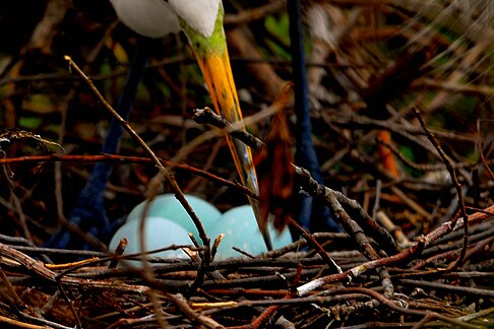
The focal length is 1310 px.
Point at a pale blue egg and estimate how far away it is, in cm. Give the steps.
Pixel: (179, 212)
Edges: (135, 206), (220, 216)
Size in pixels = √((220 − 135)² + (216 − 206)²) = 86 px
Real size ≈ 4.6 cm
Depth = focal length × real size ÷ size in pixels = 1310 × 4.6 ÷ 86 = 70.1 cm
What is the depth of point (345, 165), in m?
0.844
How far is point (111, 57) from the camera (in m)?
0.907
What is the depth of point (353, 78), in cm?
88.6
